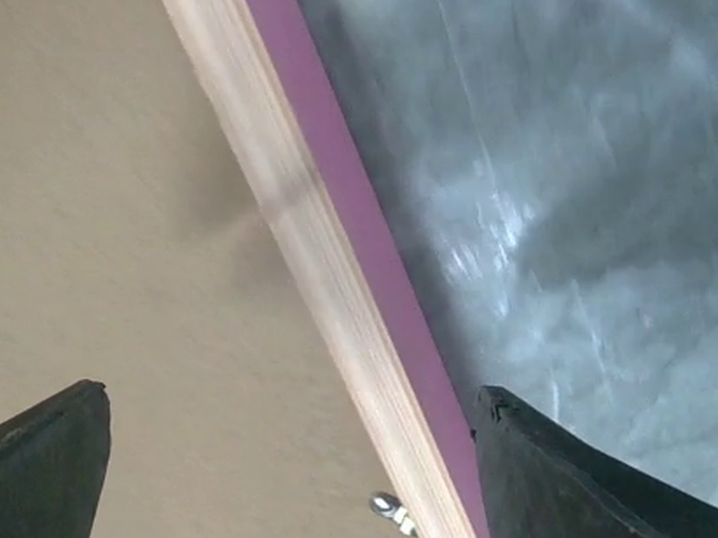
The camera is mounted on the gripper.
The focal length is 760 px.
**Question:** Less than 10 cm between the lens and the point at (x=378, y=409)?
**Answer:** no

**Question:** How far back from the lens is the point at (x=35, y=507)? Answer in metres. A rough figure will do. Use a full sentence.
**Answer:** Relative to the camera, the point at (x=35, y=507) sits at a depth of 0.11 m.

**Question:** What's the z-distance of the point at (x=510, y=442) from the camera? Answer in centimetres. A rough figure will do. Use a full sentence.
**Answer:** From the viewpoint of this photo, the point at (x=510, y=442) is 12 cm away.

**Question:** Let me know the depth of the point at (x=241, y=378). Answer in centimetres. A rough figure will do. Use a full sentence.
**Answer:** The point at (x=241, y=378) lies at roughly 20 cm from the camera.

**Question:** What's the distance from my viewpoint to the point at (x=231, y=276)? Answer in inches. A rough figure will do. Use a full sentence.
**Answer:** From where the picture was taken, the point at (x=231, y=276) is about 7 in away.

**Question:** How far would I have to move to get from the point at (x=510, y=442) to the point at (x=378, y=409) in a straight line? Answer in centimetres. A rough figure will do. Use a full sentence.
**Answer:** distance from the point at (x=510, y=442) to the point at (x=378, y=409) is roughly 6 cm

